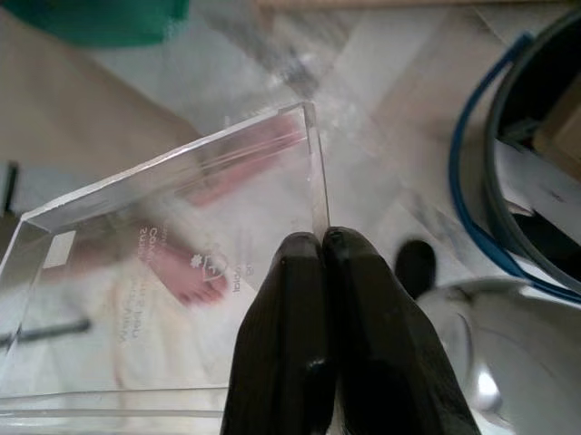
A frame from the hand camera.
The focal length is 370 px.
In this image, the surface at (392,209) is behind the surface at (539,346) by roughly 38.7 cm.
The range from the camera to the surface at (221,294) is 13.1 cm.
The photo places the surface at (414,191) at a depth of 61.6 cm.
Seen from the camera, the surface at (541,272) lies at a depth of 35.7 cm.
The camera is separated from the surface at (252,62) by 69.8 cm.
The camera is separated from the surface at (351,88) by 65.3 cm.
